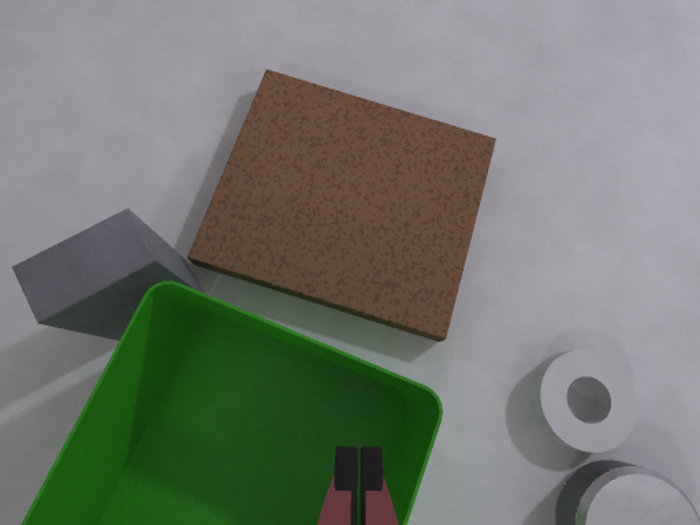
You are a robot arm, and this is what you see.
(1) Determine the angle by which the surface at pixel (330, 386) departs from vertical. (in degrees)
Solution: 90
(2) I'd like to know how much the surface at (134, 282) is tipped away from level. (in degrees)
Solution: 90
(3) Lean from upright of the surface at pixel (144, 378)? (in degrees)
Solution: 0
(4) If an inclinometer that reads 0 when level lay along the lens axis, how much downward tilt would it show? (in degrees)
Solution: 75
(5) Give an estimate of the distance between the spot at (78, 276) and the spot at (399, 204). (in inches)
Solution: 8.5
